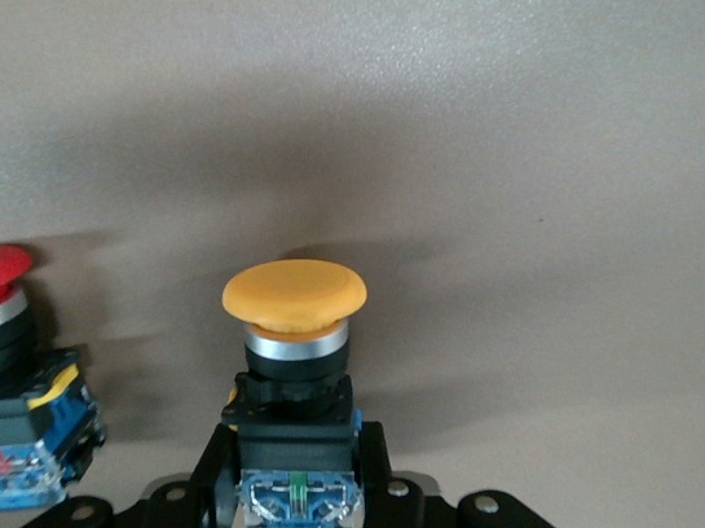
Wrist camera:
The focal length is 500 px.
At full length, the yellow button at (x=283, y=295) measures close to 3.8cm.
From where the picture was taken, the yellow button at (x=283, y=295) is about 13.0cm away.
